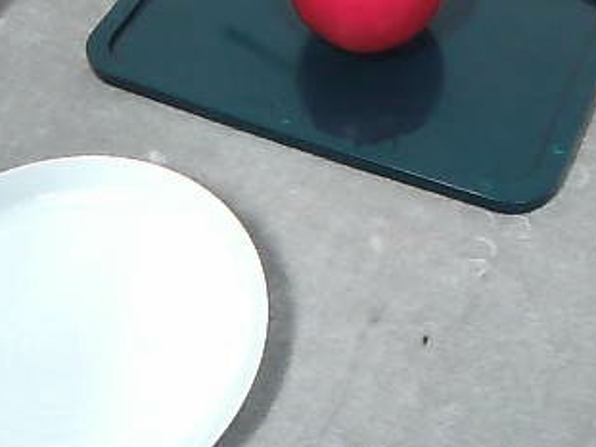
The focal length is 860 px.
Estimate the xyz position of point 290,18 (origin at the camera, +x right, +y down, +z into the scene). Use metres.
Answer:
(-0.004, -0.114, 0.490)

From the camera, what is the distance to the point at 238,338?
370mm

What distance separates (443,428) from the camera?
1.148ft

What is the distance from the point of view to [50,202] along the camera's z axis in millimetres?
423

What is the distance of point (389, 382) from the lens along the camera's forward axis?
36.4cm

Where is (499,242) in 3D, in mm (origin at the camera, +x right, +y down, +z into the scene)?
(94, 9, 399)

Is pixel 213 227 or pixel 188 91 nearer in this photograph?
pixel 213 227

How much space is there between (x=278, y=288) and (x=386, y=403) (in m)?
0.075

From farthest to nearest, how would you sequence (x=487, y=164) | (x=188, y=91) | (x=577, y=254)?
1. (x=188, y=91)
2. (x=487, y=164)
3. (x=577, y=254)

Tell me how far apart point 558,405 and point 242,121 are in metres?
0.209

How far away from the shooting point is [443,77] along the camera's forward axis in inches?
17.89

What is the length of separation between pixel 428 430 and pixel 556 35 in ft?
0.770

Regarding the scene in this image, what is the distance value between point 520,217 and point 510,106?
65mm

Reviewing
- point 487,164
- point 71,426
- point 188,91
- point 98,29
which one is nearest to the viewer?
point 71,426

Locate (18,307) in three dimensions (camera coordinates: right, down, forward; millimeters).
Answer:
(-126, 38, 395)

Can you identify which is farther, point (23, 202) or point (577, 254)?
point (23, 202)

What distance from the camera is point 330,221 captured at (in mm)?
414

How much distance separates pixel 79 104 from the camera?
1.544 ft

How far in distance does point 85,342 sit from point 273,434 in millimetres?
95

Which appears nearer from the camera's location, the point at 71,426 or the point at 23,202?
the point at 71,426

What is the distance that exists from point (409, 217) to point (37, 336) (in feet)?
0.586

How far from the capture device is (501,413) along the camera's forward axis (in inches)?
13.84

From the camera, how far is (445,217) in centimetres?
41.0
